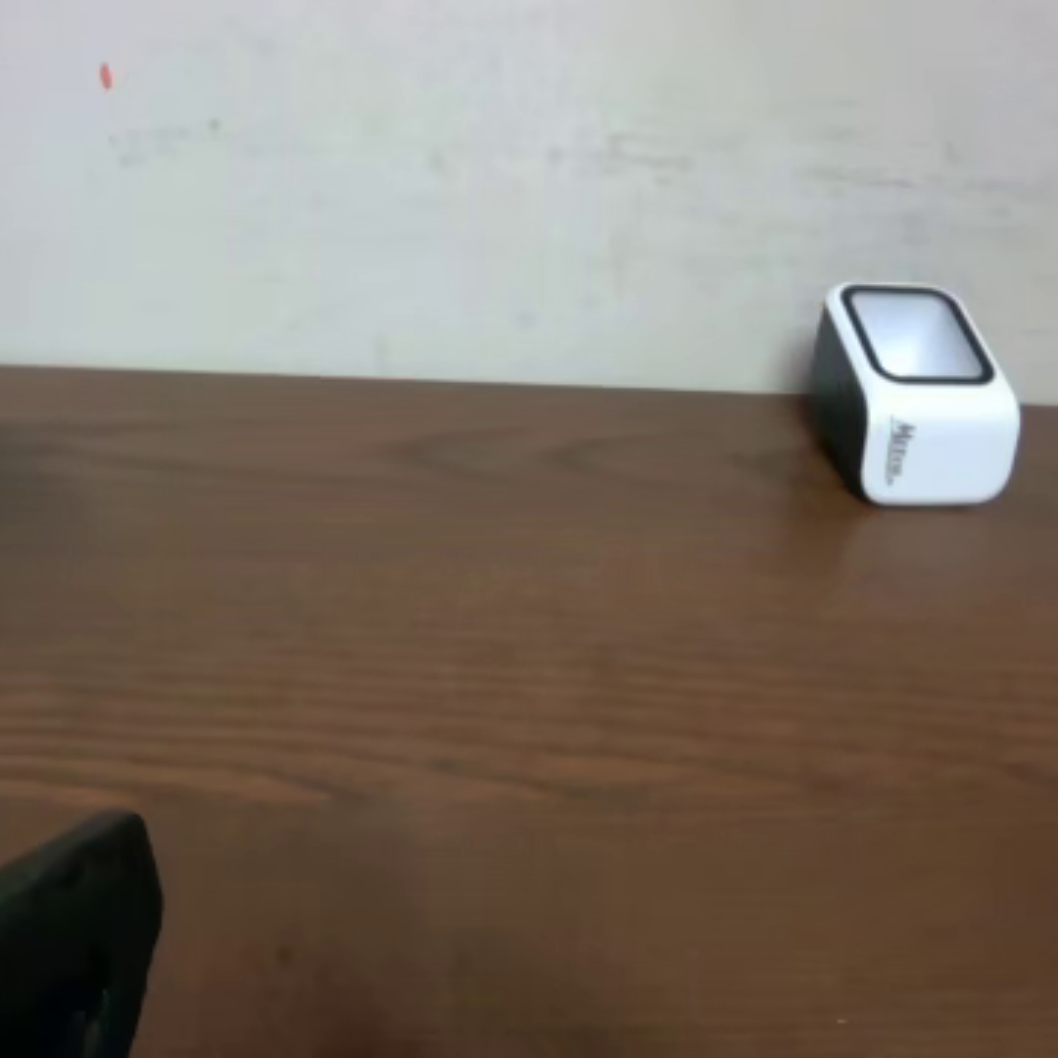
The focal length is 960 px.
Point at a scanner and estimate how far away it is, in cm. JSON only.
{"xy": [915, 395], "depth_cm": 48.3}
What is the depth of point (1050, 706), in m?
0.388
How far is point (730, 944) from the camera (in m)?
0.282
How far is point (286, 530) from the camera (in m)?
0.446
